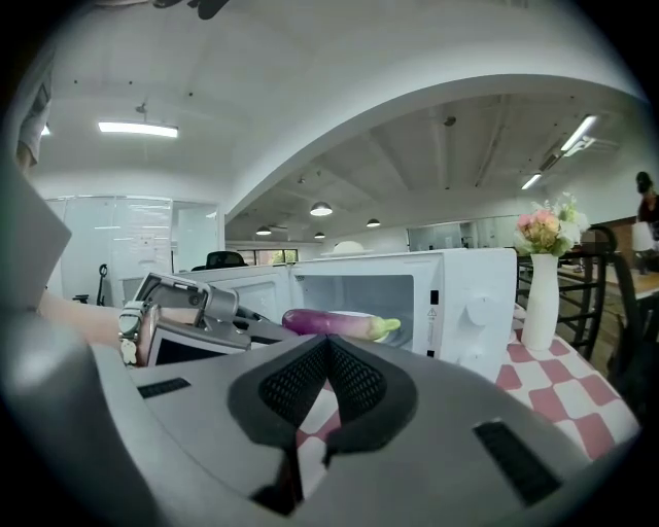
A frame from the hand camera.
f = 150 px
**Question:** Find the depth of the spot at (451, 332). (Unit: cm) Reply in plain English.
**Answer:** Measured from the camera, the spot at (451, 332) is 17.4 centimeters away.

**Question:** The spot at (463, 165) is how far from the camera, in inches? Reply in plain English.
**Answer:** The spot at (463, 165) appears at a camera distance of 103.1 inches.

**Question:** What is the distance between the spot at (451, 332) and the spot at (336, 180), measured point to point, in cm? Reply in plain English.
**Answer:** As the crow flies, the spot at (451, 332) to the spot at (336, 180) is 421.4 centimeters.

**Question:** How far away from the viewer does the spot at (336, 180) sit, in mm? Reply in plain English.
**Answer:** From where the picture was taken, the spot at (336, 180) is about 3770 millimeters away.

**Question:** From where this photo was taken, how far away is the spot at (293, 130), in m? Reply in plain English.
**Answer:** The camera is separated from the spot at (293, 130) by 1.500 meters.

